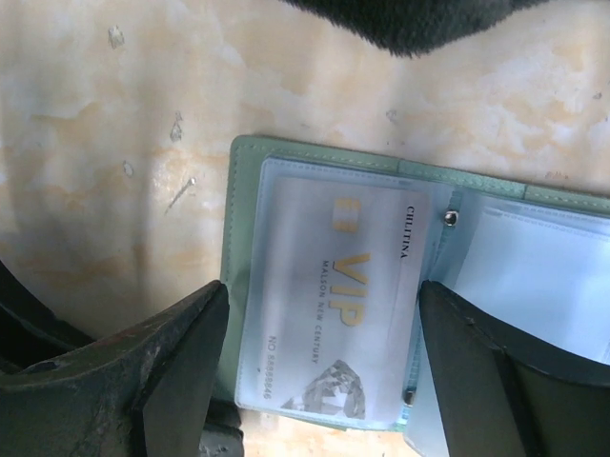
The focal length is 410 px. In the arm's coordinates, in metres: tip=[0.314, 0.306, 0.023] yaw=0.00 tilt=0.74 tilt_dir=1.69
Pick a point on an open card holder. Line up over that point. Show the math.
Open card holder: pixel (247, 162)
Going straight down, the gripper lands at: (326, 286)
Offset right in the image ≈ -0.030 m
Offset up in the image ≈ 0.045 m
Image right, in the arm's axes = (cos(yaw), sin(yaw)) = (cos(0.00), sin(0.00)) = (1.000, 0.000)
Image up, in the arm's axes = (-sin(yaw), cos(yaw)) = (0.000, 1.000)
Move = offset right * image right + offset up * image up = -0.030 * (1.000, 0.000) + 0.045 * (0.000, 1.000) = (-0.030, 0.045) m
Target = tip + move = (0.314, 0.306) + (-0.030, 0.045) = (0.284, 0.351) m
Distance to move = sqrt((-0.030)^2 + 0.045^2) = 0.054 m
Lined up before moving (within 0.02 m)? 0.054 >= 0.02, so no
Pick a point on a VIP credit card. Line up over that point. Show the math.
VIP credit card: pixel (314, 239)
Going straight down, the gripper lands at: (326, 286)
Offset right in the image ≈ -0.005 m
Offset up in the image ≈ 0.017 m
Image right, in the arm's axes = (cos(yaw), sin(yaw)) = (cos(0.00), sin(0.00)) = (1.000, 0.000)
Image up, in the arm's axes = (-sin(yaw), cos(yaw)) = (0.000, 1.000)
Move = offset right * image right + offset up * image up = -0.005 * (1.000, 0.000) + 0.017 * (0.000, 1.000) = (-0.005, 0.017) m
Target = tip + move = (0.314, 0.306) + (-0.005, 0.017) = (0.309, 0.323) m
Distance to move = sqrt((-0.005)^2 + 0.017^2) = 0.018 m
Lined up before moving (within 0.02 m)? 0.018 < 0.02, so yes
